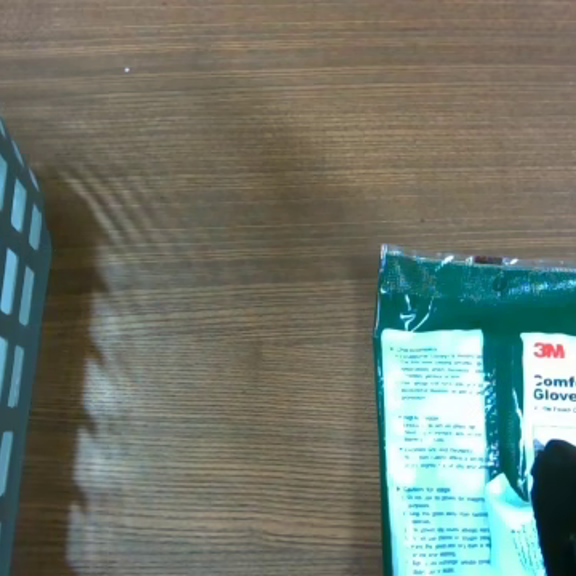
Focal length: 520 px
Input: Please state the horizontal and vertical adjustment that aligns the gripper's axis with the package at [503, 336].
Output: Right 0.123 meters, then down 0.067 meters
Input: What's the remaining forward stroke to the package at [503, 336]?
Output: 0.158 meters
